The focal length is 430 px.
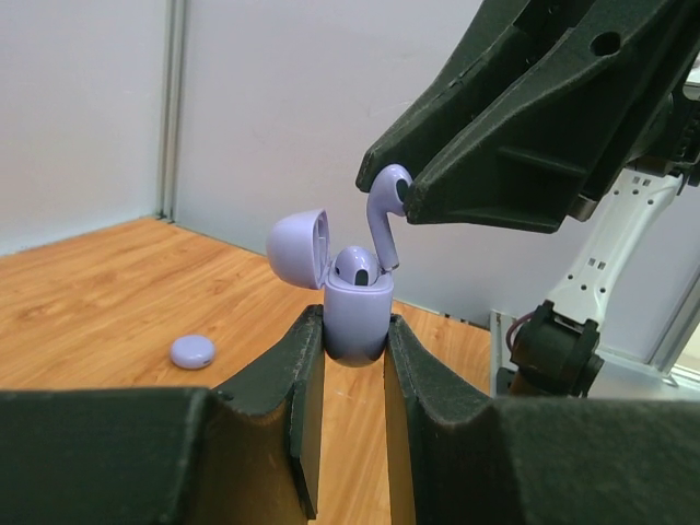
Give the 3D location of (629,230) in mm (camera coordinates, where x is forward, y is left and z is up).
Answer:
(455, -293, 39)

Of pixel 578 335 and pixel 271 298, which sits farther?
pixel 271 298

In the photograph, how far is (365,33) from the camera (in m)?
0.734

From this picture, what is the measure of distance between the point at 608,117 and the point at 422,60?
65.0 centimetres

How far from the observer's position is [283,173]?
0.857 m

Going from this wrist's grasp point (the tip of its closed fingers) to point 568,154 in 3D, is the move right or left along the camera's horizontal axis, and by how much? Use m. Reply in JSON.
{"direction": "right", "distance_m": 0.077}

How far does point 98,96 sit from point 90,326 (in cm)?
42.7

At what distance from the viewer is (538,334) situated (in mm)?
461

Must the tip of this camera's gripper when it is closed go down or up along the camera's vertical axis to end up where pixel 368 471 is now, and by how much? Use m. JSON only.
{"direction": "down", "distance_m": 0.177}

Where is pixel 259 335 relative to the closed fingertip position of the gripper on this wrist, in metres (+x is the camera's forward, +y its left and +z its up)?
(0.425, 0.130, -0.074)

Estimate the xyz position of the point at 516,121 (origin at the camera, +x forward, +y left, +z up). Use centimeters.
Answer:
(12.6, -4.7, 4.3)

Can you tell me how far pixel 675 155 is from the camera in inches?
9.91

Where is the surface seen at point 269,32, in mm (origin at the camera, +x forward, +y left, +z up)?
(780, 160, 431)

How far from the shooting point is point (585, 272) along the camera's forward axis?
1.511 ft

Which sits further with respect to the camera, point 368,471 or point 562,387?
point 562,387

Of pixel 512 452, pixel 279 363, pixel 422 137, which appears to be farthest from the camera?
pixel 422 137

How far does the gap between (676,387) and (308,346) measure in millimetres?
819

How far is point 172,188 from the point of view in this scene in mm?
933

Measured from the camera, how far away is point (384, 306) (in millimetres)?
120

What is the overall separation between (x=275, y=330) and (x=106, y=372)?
21.2 cm

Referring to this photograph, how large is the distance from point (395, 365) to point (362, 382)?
1.475ft

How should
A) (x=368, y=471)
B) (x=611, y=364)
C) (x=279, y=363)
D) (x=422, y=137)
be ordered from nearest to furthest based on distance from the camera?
1. (x=279, y=363)
2. (x=422, y=137)
3. (x=368, y=471)
4. (x=611, y=364)

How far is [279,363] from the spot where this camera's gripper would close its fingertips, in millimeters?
58

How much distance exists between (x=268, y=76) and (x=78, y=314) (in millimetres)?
535

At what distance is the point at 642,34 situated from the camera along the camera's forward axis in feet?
0.414

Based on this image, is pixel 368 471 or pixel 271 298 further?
pixel 271 298

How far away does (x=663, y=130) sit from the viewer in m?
0.242
